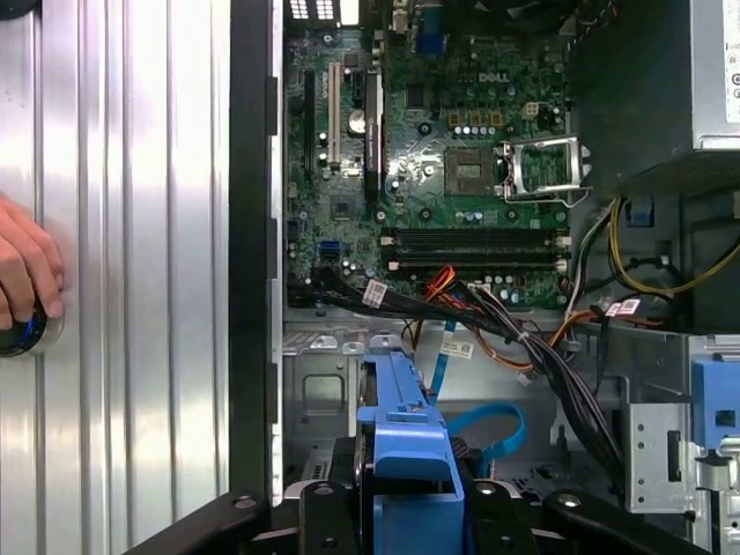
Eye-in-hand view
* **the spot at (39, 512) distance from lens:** 40.4 cm
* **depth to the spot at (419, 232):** 39.0 cm
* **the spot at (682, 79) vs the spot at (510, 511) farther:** the spot at (682, 79)
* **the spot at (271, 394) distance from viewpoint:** 24.1 cm
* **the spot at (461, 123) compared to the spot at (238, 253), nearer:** the spot at (238, 253)
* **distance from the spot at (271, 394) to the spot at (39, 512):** 32.5 cm
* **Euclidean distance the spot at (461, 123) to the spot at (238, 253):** 25.4 cm
